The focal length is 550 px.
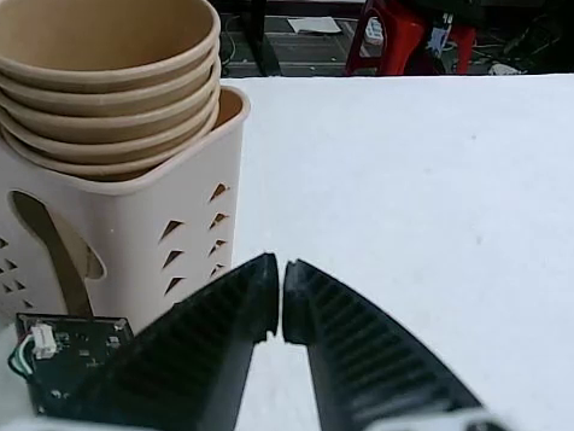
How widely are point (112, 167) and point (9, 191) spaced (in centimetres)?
5.4

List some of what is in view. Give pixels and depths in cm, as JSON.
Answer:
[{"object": "basket", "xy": [152, 228], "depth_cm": 18.0}]

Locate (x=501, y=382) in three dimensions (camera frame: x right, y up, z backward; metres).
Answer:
(0.114, -0.089, -0.298)

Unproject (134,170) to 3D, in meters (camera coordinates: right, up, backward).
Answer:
(-0.047, 0.014, -0.169)

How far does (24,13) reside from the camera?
17.8cm

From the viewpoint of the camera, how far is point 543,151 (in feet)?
1.413

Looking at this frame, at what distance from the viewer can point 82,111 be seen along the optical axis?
0.152 m

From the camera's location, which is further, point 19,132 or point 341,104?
point 341,104

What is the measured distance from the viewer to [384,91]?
47.8 cm

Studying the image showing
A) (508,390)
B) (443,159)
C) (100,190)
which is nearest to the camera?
(100,190)

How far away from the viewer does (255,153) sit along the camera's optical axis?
0.415m

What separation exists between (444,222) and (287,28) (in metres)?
1.391

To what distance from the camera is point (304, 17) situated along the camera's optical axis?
1665 mm

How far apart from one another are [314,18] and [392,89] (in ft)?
4.216

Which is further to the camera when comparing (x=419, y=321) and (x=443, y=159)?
(x=443, y=159)

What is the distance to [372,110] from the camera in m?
0.458

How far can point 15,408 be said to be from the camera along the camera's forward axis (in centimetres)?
27.7

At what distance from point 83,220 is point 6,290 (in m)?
0.127
